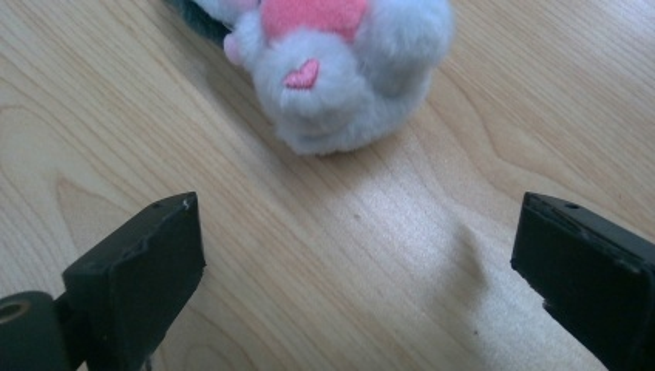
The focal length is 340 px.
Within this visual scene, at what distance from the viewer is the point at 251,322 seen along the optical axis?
0.11m

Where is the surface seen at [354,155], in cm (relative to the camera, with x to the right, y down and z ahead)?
(1.0, -1.1, 12.3)

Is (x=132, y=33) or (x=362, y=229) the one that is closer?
(x=362, y=229)

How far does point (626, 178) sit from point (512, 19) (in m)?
0.08

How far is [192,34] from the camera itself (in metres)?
0.14

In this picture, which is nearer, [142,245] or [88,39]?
[142,245]

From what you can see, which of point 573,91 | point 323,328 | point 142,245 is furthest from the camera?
point 573,91

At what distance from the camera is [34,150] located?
0.12 meters

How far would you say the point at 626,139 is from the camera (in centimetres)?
12.4

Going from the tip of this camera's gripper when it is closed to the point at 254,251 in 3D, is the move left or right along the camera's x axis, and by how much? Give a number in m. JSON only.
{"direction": "left", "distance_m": 0.033}

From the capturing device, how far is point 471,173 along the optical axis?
0.12m

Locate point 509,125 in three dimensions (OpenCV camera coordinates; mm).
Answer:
(69, -22, 126)

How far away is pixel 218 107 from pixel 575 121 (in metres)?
0.14

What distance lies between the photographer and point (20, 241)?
115 millimetres

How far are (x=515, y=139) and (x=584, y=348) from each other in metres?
0.07

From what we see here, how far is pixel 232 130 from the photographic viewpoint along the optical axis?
12.7 cm

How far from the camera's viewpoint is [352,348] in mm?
104

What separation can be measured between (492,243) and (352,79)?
0.244 feet

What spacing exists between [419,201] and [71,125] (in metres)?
0.13

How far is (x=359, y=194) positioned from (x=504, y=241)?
5.2cm

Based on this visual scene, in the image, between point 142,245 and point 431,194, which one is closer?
point 142,245

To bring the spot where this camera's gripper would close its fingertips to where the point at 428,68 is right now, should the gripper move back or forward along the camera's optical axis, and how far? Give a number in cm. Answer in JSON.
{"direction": "back", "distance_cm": 2.8}

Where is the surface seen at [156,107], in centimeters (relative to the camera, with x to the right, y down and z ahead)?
(-6.6, -3.0, 13.0)

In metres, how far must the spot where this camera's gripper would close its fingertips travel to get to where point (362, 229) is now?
0.01

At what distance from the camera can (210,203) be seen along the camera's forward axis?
0.389 feet

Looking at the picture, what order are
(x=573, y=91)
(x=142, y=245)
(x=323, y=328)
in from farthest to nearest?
1. (x=573, y=91)
2. (x=323, y=328)
3. (x=142, y=245)

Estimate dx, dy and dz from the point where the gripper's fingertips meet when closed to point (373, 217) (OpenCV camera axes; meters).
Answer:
(0.007, 0.005, 0.004)
